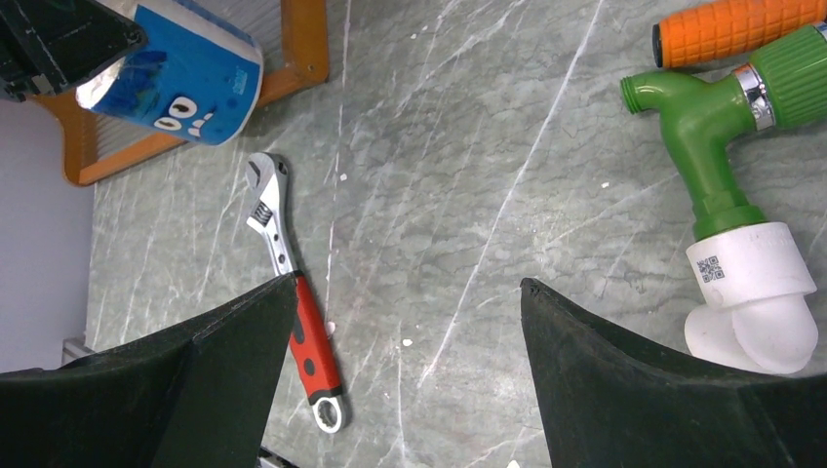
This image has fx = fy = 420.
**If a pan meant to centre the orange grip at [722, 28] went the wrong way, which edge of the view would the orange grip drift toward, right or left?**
right

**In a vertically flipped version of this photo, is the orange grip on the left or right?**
right

